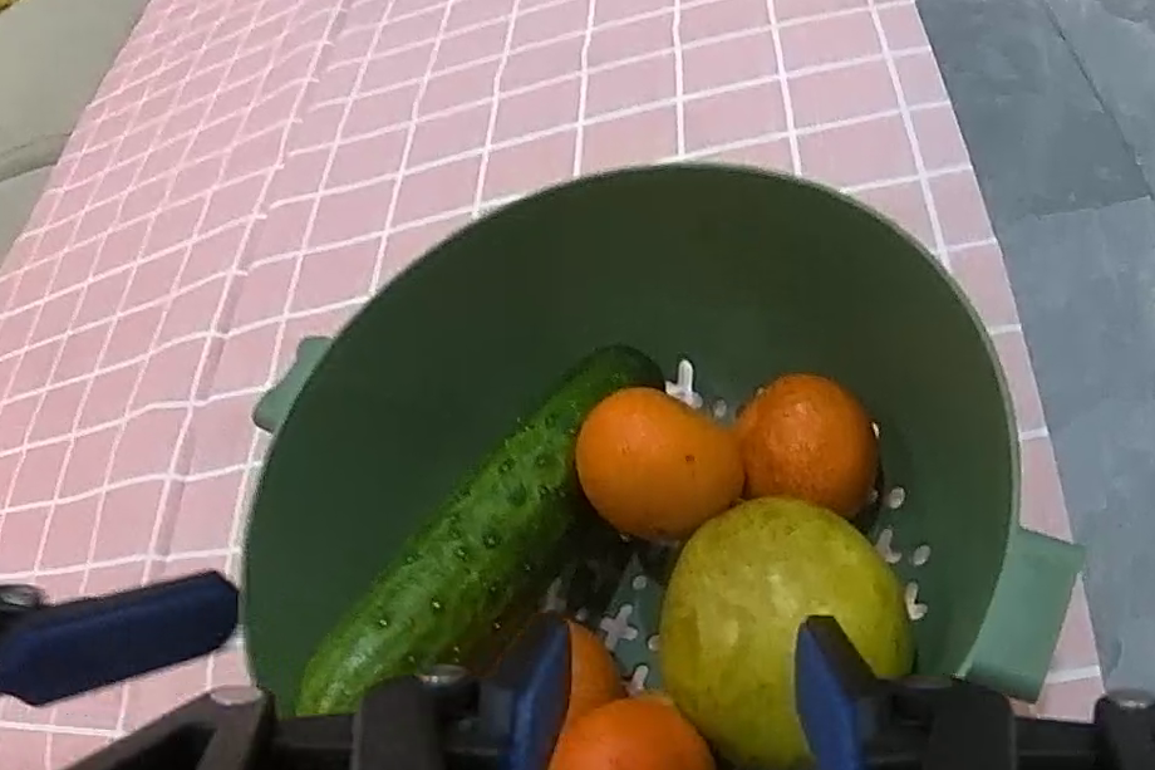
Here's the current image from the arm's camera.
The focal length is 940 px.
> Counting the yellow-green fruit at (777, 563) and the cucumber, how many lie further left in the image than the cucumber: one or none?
None
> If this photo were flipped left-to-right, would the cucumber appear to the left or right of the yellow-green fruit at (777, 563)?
Right
